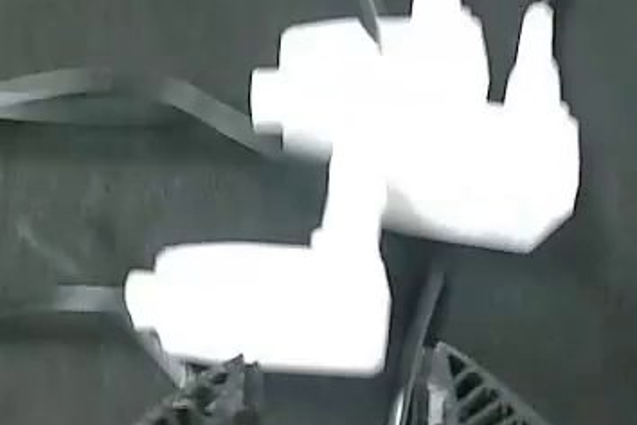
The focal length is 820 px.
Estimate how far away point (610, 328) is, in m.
0.200
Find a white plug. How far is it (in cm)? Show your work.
Pixel: (479, 170)
Edges: (339, 20), (574, 198)
Span in the image = √((574 - 339)² + (198 - 20)²) = 295 px
Actual span ≈ 7.0 cm
Distance = focal length × actual span / span in the image = 820 × 7.0 / 295 = 19.5 cm
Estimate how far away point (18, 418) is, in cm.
19.2
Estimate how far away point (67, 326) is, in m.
0.197
